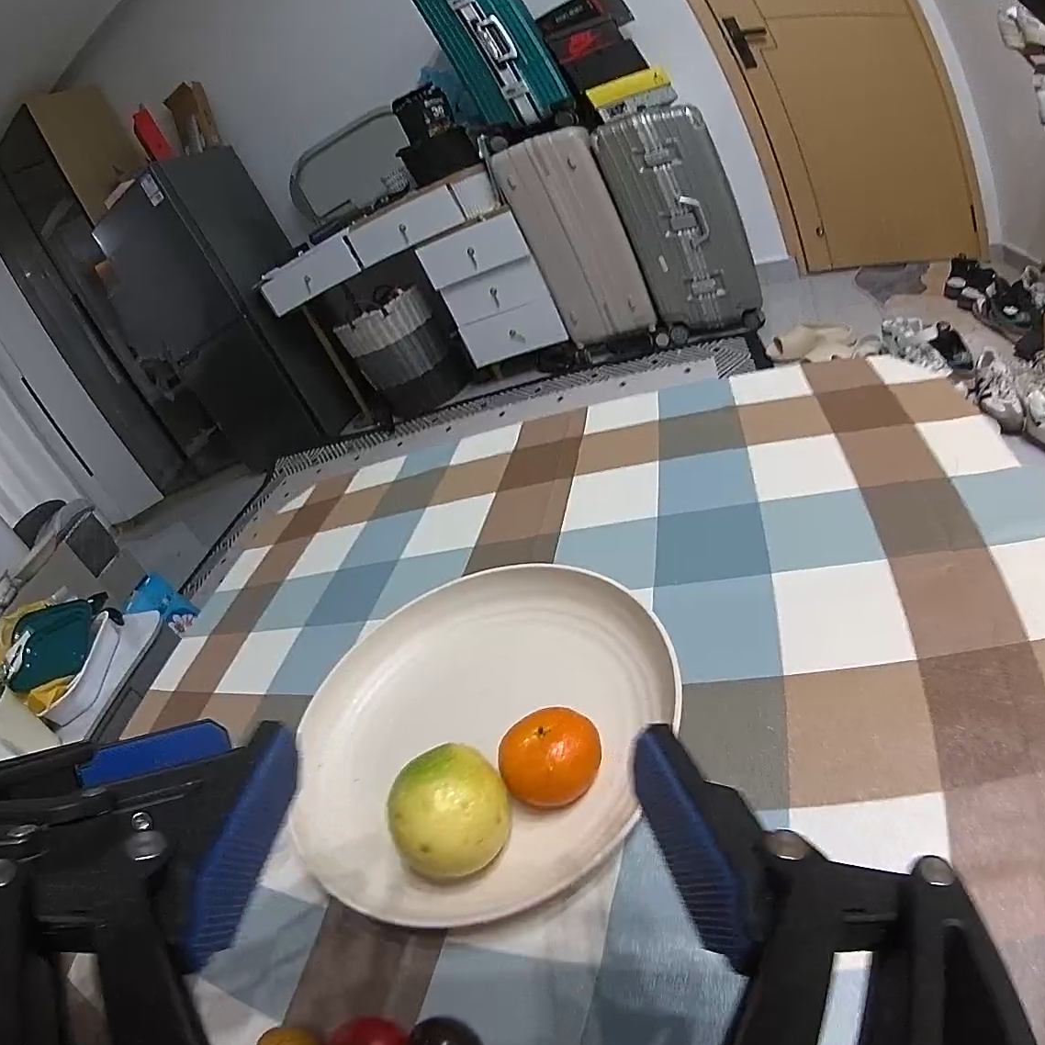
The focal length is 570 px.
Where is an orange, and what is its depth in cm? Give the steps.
Position in the image: (554, 748)
Opposite edges: (499, 757), (601, 757)
Size in the image = 601 − 499 = 102 px
Actual size ≈ 4.0 cm
Depth = focal length × actual size ÷ size in the image = 570 × 4.0 ÷ 102 = 22.4 cm
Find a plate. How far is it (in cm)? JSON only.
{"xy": [497, 645], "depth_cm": 30.5}
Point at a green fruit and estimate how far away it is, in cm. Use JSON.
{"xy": [446, 803], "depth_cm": 19.2}
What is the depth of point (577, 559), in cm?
34.1
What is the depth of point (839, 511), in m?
0.268
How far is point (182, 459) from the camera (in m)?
2.634
